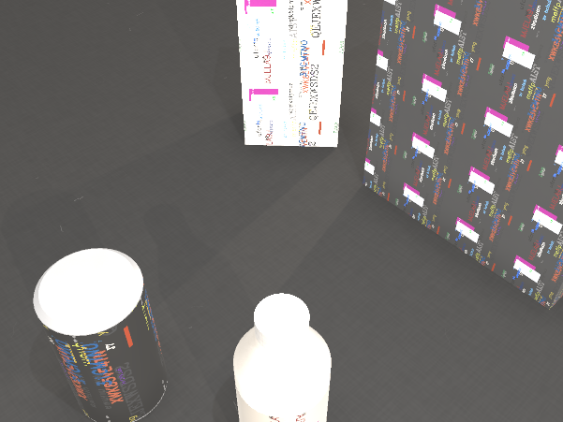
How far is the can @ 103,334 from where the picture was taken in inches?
15.2 inches
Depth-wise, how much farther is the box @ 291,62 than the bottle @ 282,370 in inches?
9.5 inches
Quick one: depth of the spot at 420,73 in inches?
20.0 inches
